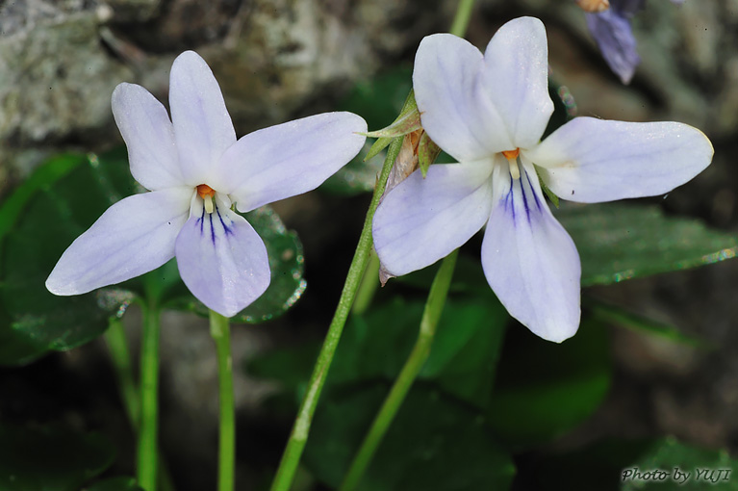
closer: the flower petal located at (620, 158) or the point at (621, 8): flower petal located at (620, 158)
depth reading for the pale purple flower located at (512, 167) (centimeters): 7.6
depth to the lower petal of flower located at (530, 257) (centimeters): 7.5
